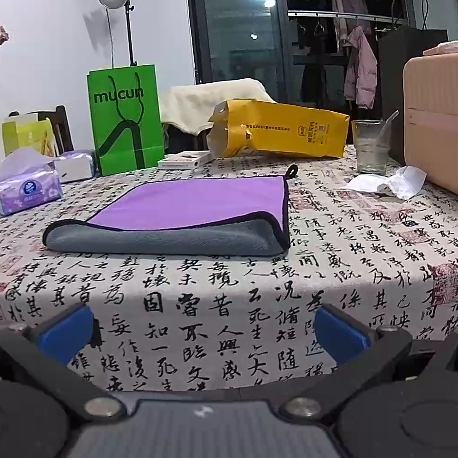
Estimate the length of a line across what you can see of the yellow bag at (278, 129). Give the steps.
Physical size ≈ 11.0 cm
Opposite edges: (278, 103), (278, 153)
Size in pixels = 153 - 103 = 50 px
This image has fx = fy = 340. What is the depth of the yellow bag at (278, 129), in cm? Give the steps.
Depth = focal length * physical size / size in pixels = 340 * 11.0 / 50 = 74.8 cm
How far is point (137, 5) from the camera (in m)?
1.832
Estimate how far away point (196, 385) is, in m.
0.318
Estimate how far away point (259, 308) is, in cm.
28.8
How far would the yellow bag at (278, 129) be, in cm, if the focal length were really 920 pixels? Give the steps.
Depth = focal length * physical size / size in pixels = 920 * 11.0 / 50 = 202.4 cm
